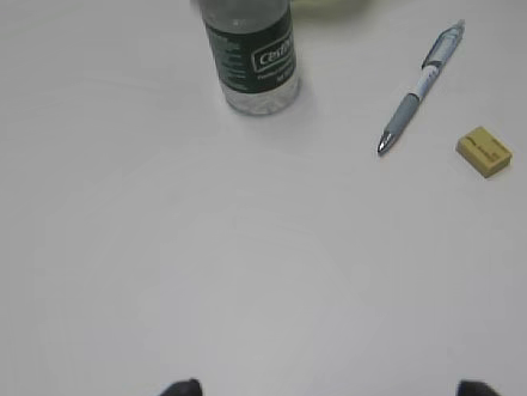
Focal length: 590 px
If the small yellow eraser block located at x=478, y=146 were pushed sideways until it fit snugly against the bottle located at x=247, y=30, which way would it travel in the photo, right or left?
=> Left.
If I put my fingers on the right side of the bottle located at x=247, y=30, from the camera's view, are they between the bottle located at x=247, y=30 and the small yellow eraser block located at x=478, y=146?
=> Yes.
